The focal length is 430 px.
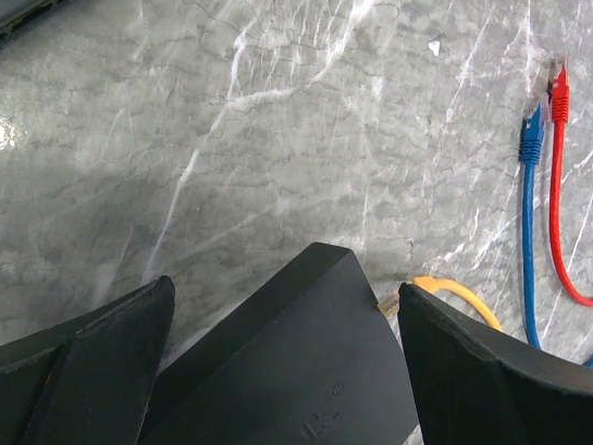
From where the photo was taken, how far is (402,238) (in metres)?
0.217

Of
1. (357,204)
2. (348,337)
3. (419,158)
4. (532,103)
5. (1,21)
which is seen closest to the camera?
(1,21)

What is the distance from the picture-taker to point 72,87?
5.20 inches

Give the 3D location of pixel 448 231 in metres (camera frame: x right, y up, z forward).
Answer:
(0.085, -0.005, 0.238)

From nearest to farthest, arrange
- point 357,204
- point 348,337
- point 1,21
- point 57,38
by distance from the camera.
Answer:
point 1,21, point 57,38, point 348,337, point 357,204

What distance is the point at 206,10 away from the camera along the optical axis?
0.153 m

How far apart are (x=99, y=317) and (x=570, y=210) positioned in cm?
33.2

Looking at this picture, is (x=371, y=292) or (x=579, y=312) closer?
(x=371, y=292)

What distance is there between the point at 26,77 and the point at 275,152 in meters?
0.086

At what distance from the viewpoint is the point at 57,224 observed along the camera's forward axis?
132 mm

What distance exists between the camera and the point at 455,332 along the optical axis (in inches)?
3.78

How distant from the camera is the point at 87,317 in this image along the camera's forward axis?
105mm

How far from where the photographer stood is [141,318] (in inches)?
4.85

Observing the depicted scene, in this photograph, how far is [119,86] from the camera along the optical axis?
13.9 centimetres

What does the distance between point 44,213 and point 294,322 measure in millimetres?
87

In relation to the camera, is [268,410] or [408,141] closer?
[268,410]

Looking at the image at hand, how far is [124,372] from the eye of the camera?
0.111 m

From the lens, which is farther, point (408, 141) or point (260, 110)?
point (408, 141)

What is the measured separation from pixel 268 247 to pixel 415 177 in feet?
0.299

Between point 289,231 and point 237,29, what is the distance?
8.0 centimetres

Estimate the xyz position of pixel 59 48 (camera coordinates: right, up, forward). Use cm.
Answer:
(-7.1, 5.2, 12.9)

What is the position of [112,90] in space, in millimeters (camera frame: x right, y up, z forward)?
(-59, 42, 138)

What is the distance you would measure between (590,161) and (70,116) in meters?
0.355
